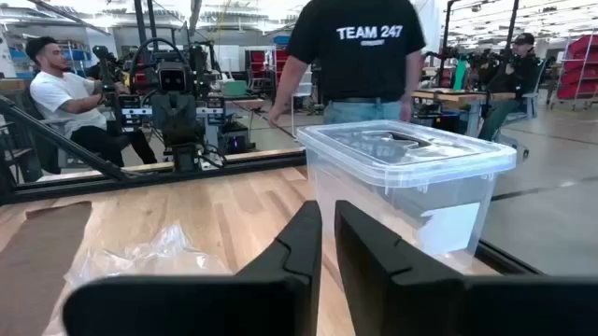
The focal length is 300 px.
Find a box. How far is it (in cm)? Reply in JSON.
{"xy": [414, 172], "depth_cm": 28.9}
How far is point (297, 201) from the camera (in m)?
0.552
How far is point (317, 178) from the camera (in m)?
0.488
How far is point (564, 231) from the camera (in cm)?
184.6
